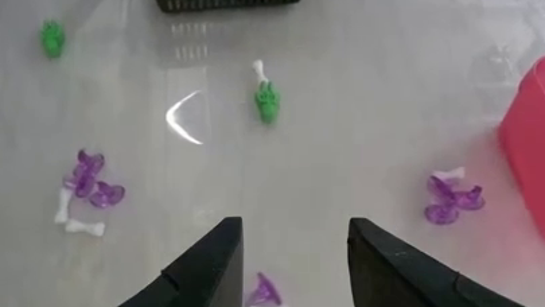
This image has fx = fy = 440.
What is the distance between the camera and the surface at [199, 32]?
About 15.5 inches
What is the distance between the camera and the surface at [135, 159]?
About 12.7 inches
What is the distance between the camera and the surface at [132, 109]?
About 13.6 inches
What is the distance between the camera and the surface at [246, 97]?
About 14.1 inches
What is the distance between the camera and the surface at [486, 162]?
About 13.3 inches
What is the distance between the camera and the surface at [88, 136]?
About 13.0 inches
